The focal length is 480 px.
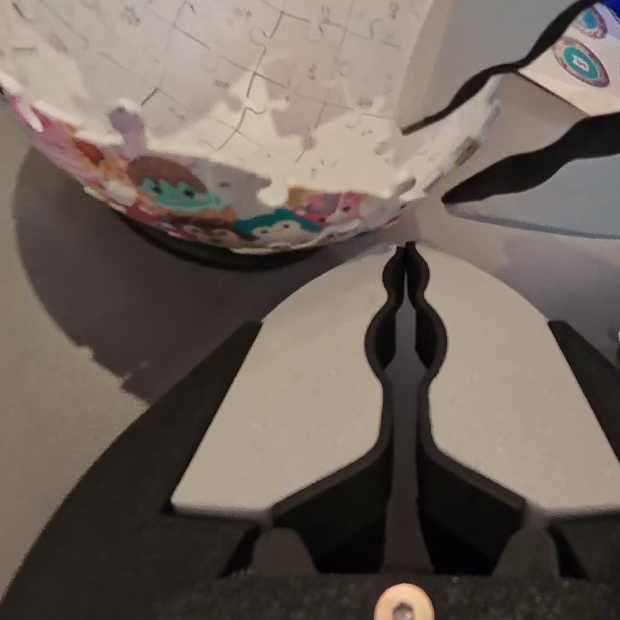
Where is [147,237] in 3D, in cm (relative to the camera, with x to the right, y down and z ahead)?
(-4.9, -2.4, 16.6)

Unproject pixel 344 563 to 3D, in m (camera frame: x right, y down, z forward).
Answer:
(0.011, 0.072, 0.145)

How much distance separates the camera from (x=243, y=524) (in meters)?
0.067

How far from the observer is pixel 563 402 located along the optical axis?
72 millimetres

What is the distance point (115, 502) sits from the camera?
7.2cm

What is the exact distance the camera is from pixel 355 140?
17.2 cm

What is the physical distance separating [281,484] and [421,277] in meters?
0.058

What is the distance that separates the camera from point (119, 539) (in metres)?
0.068

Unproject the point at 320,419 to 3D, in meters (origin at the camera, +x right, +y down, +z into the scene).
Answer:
(0.002, 0.017, 0.077)

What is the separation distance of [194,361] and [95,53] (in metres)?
0.088

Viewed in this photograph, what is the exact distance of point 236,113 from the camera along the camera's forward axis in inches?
6.89

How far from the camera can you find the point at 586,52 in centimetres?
28.1

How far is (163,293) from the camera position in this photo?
163 mm

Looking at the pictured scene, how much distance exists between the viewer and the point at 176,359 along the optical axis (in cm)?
15.6
